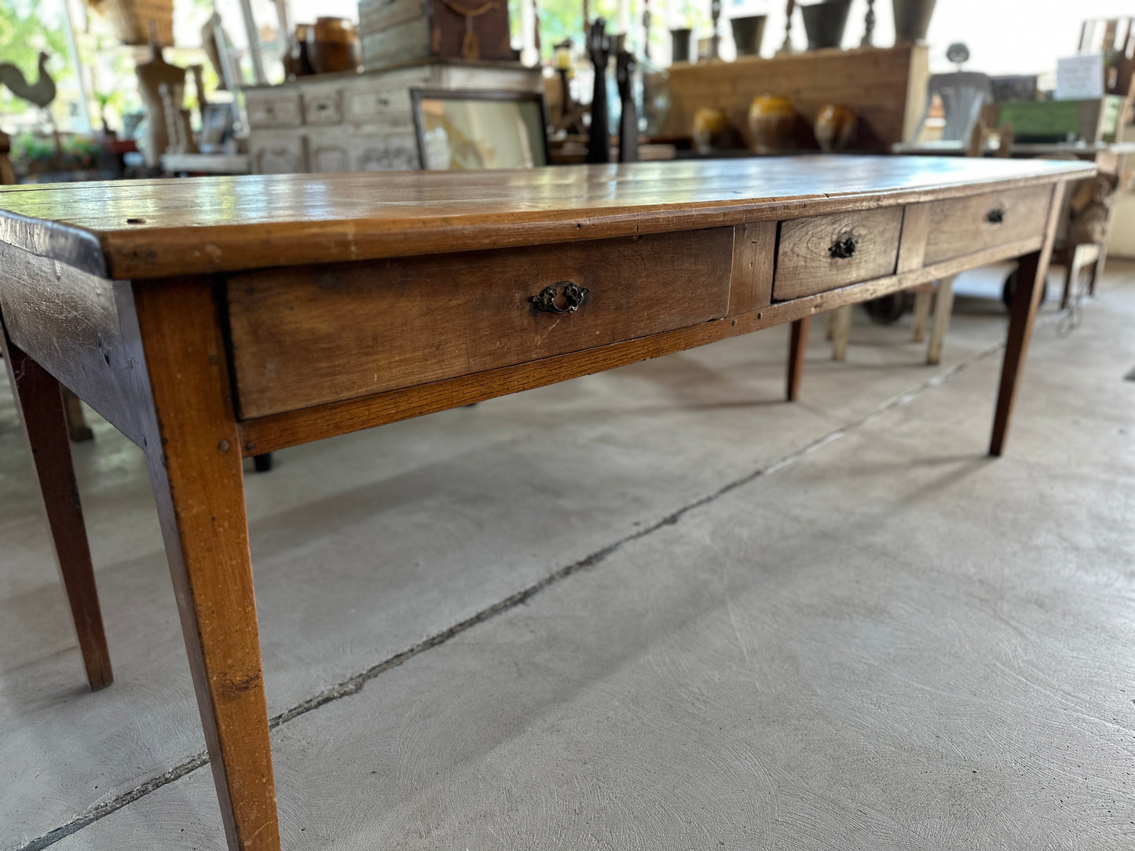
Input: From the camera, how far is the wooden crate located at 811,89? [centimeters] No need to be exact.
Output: 478
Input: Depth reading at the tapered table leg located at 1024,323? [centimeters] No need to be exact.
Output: 270
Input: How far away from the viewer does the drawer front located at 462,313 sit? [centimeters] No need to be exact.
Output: 153
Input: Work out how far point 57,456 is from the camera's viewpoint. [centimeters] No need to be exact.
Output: 183
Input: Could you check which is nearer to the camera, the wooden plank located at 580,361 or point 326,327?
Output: point 326,327
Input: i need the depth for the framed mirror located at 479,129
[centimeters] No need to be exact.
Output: 369
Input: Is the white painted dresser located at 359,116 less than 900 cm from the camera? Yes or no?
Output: Yes
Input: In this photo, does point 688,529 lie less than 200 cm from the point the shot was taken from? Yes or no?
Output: No
